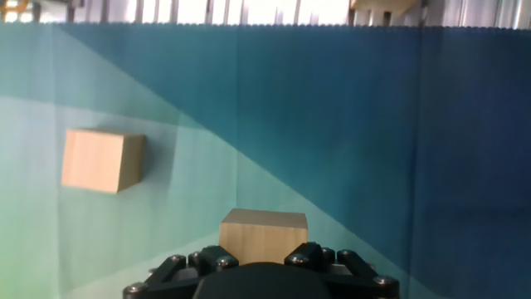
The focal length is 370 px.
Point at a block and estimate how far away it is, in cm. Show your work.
Location: (104, 153)
Edge pixels: (63, 157), (141, 165)
Apparent size = sqrt((141 - 63)^2 + (165 - 157)^2) = 78 px
Actual size ≈ 8.1 cm
Depth = focal length * actual size / apparent size = 370 * 8.1 / 78 = 38.4 cm
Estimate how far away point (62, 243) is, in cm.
45.5
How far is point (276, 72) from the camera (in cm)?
43.1
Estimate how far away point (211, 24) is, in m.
0.429
